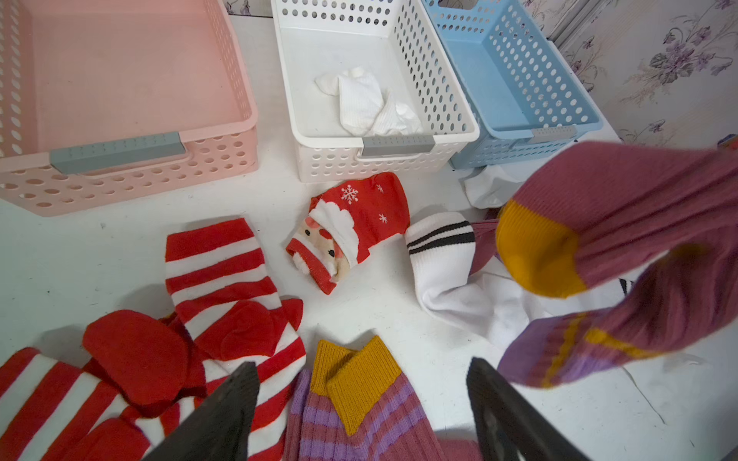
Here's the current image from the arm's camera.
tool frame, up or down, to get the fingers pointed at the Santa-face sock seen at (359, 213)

The gripper should go down.

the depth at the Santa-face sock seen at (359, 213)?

30.1cm from the camera.

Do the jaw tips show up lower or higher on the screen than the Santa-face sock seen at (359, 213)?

The jaw tips are lower in the image.

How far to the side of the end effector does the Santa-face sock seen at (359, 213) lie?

Maybe 0.5cm to the left.

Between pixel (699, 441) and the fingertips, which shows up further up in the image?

The fingertips are further up in the image.

